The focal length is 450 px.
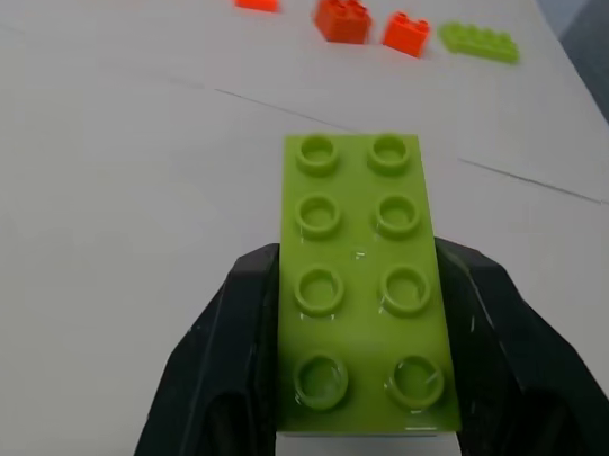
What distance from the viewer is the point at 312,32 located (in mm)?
325

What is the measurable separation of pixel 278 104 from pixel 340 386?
0.695 feet

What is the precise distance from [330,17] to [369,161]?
0.255 m

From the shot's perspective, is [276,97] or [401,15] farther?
[401,15]

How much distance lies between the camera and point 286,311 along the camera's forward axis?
80 mm

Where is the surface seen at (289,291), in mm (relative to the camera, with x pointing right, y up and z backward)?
(-3, -11, -82)

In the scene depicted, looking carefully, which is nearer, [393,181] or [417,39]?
[393,181]

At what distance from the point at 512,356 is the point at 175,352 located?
0.154 ft

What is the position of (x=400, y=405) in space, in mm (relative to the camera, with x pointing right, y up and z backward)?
(15, -28, -71)

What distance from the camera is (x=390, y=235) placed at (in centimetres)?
8.6

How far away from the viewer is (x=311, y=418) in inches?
2.83

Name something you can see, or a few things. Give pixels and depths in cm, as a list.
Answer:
- green brick (361, 283): 8.1 cm

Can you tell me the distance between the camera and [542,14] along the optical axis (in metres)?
0.514

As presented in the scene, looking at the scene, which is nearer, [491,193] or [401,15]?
[491,193]

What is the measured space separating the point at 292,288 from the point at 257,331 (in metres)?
0.019

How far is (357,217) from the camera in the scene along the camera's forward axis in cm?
8.9

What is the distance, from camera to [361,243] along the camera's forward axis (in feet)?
0.282

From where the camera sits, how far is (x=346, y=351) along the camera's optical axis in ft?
0.248
